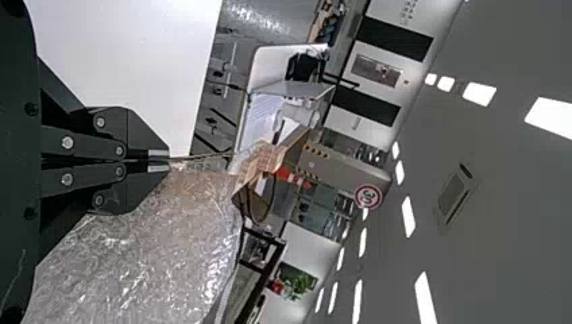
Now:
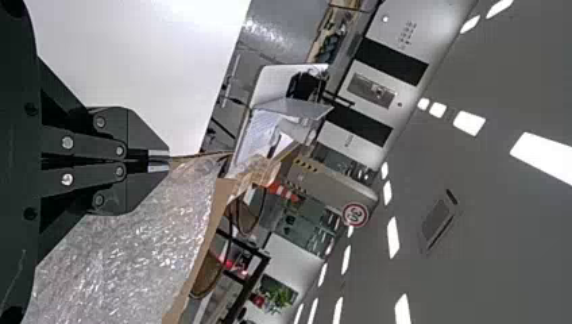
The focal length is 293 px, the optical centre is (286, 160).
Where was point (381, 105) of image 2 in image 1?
[387, 85]
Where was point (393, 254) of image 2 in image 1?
[409, 233]
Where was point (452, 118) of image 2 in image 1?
[461, 90]
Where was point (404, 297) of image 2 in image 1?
[423, 275]
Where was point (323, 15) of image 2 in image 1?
out of view
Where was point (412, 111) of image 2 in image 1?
[419, 87]
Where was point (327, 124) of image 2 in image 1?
[333, 108]
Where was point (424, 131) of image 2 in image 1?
[433, 107]
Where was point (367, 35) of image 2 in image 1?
[367, 13]
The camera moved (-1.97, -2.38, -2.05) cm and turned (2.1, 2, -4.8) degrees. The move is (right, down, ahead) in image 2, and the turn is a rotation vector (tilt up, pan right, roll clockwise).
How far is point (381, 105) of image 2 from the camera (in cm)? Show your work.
Match in image 1: (387, 85)
Lens distortion: small
Without the rotation = (387, 85) rotated by (-2.1, -2, 4.8) degrees = (380, 105)
Shift in x = 380 - 381 = -1 px, too small to triangulate
Depth ≈ 1032.5 cm
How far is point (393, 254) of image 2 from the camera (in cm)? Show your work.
Match in image 1: (409, 233)
Lens distortion: small
Without the rotation = (409, 233) rotated by (-2.1, -2, 4.8) degrees = (391, 253)
Shift in x = 391 - 393 = -2 px, too small to triangulate
Depth ≈ 511.0 cm
